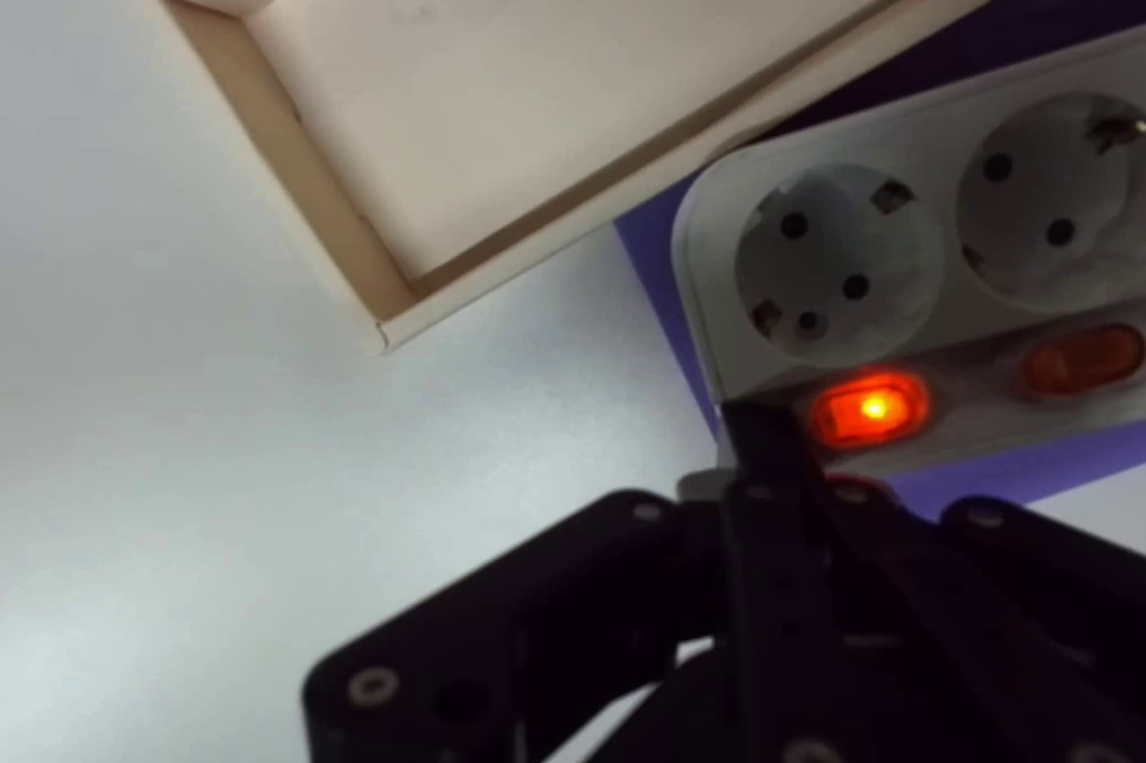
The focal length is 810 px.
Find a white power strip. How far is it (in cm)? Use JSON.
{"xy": [1080, 191], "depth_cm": 16.1}
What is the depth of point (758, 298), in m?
0.174
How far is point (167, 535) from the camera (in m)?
0.239
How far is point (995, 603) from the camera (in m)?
0.094
